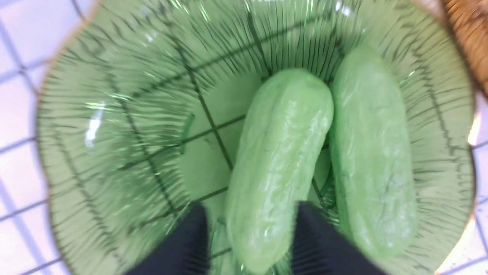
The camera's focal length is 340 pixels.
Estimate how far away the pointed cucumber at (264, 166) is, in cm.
18.9
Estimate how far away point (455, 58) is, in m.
0.210
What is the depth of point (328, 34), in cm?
21.6
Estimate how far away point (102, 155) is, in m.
0.208
